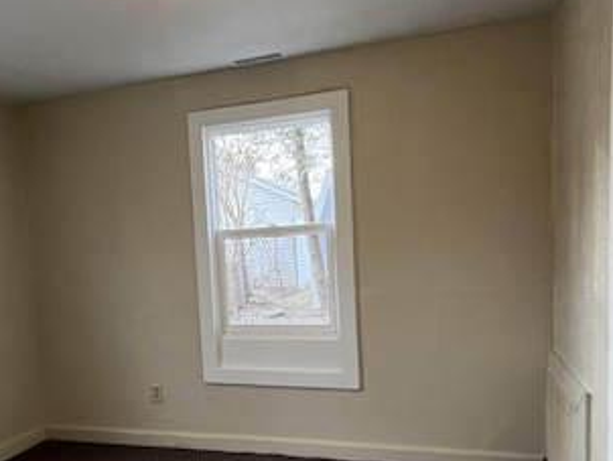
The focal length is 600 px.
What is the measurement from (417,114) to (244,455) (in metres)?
2.16

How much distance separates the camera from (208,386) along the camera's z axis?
3561 mm

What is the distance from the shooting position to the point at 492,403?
3.21 meters

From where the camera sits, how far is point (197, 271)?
3562 mm

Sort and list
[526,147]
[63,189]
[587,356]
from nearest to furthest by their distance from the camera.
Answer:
[587,356] < [526,147] < [63,189]

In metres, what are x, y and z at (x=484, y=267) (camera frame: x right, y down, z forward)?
(0.89, 0.21, 3.23)

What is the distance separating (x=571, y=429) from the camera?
253 centimetres

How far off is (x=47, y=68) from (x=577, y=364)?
2900 millimetres

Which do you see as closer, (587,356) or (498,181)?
(587,356)

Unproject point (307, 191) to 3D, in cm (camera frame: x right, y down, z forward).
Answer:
(-1, -21, 349)

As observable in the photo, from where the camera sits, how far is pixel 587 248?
2359mm

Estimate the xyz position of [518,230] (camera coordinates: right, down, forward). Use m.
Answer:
(1.04, 0.02, 3.19)

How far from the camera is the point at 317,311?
3.49m

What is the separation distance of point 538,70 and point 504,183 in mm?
549

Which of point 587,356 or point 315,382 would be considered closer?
point 587,356

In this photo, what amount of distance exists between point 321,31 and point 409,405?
6.54 feet

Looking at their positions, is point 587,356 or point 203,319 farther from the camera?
point 203,319

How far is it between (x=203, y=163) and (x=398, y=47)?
1.22 m

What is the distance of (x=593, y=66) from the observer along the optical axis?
2327mm

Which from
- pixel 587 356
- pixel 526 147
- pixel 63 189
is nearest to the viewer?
pixel 587 356

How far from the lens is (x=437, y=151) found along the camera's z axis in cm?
328

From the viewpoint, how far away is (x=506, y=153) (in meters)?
3.21

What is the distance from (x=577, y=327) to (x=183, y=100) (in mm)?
2393
